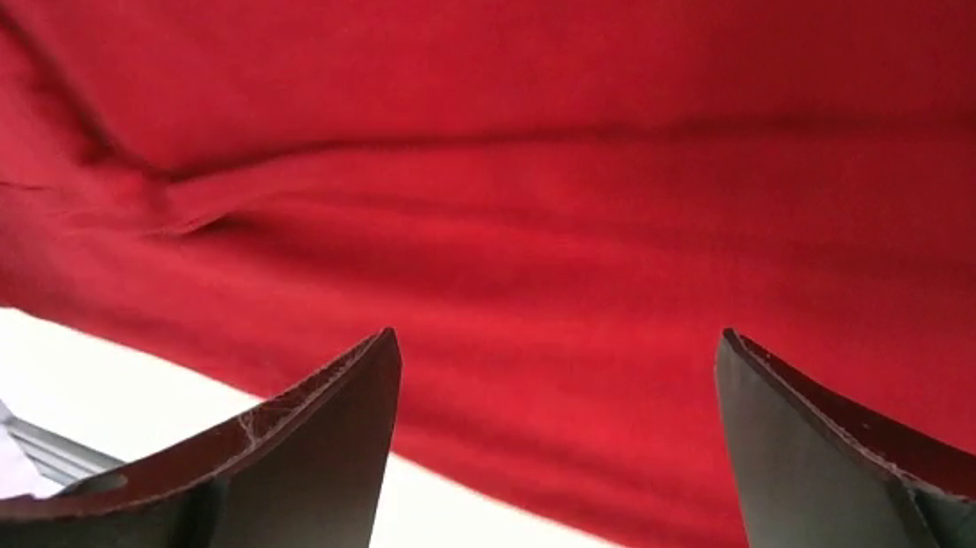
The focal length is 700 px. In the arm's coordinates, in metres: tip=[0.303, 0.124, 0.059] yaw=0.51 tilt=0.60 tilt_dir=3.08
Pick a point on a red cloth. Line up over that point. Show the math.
Red cloth: pixel (558, 103)
Going straight down, the gripper lands at: (639, 259)
Gap right in the picture ≈ -0.023 m
Gap up in the picture ≈ 0.039 m
Picture right, in the arm's axes = (cos(yaw), sin(yaw)) = (cos(0.51), sin(0.51)) = (0.873, 0.488)
Picture up, in the arm's axes = (-sin(yaw), cos(yaw)) = (-0.488, 0.873)
Move = gap right × picture right + gap up × picture up = -0.023 × (0.873, 0.488) + 0.039 × (-0.488, 0.873) = (-0.039, 0.023) m
Goal = tip + move = (0.303, 0.124) + (-0.039, 0.023) = (0.264, 0.147) m
Length of the move = √((-0.039)² + 0.023²) = 0.045 m
Lined up already (within 0.02 m)? 0.045 ≥ 0.02, so no
